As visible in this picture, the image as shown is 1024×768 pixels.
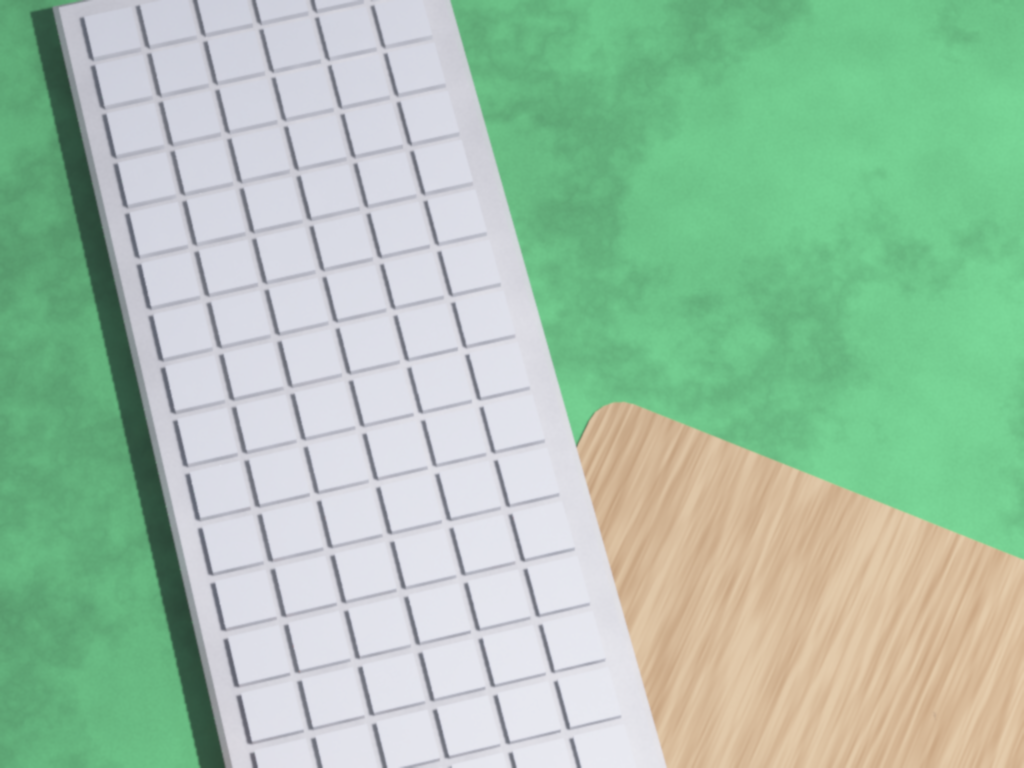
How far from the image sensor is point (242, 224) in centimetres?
118.0

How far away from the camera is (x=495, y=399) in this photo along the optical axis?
1.157 metres

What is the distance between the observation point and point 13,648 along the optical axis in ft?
3.734

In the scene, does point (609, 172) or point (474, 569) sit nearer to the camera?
point (474, 569)

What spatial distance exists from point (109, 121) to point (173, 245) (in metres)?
0.051

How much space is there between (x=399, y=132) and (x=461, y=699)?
19.8 centimetres

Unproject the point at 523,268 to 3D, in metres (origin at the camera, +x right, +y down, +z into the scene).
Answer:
(0.004, -0.037, 1.178)

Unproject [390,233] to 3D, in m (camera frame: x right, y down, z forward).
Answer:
(-0.039, -0.049, 1.179)

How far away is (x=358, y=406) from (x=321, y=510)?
0.038 meters

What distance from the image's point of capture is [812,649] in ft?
3.726

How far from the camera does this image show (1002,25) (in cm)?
123.3

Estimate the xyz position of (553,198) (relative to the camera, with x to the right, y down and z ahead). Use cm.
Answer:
(1.4, -6.1, 120.5)

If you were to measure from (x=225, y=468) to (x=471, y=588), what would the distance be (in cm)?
8.8

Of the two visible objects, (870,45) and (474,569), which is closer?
(474,569)

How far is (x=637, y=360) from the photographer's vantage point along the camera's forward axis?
1180 millimetres

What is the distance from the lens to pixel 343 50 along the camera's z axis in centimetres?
120.8

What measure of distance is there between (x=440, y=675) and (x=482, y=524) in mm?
52

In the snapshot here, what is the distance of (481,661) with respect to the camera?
1.119 m

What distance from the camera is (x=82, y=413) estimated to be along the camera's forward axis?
117.2 cm

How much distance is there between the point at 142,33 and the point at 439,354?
15.6 cm
